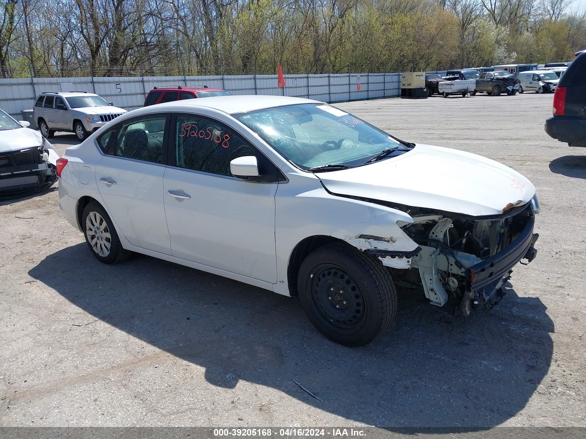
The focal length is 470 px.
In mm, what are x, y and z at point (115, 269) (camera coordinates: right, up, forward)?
(-1946, -552, 5172)

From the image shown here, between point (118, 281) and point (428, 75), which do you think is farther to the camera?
point (428, 75)

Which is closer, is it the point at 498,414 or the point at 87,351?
the point at 498,414

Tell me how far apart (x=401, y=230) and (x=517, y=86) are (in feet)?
124

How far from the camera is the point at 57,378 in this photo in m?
3.33

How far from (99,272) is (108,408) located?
7.91 ft

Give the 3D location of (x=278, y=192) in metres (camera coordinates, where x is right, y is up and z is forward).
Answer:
(-0.11, 0.20, 3.55)

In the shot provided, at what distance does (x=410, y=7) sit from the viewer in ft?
181

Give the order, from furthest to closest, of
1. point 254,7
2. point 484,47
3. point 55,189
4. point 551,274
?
point 484,47 → point 254,7 → point 55,189 → point 551,274

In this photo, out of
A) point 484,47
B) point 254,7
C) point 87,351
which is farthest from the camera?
point 484,47

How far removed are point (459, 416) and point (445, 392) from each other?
23 cm

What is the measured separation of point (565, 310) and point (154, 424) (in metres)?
3.24

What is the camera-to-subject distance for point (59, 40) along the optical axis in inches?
1175

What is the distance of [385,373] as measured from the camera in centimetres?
319

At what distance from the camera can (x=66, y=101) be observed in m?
16.2

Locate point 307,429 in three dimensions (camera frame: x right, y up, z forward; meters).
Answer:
(0.08, -1.21, 2.73)

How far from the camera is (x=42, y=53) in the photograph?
30.2 meters

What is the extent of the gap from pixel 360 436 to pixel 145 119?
137 inches

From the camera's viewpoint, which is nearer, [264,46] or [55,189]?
[55,189]

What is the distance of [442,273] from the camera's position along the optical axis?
3.29m

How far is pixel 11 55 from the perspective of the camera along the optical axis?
2925 cm

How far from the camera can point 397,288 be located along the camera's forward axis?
427 centimetres

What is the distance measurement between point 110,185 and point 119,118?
738mm
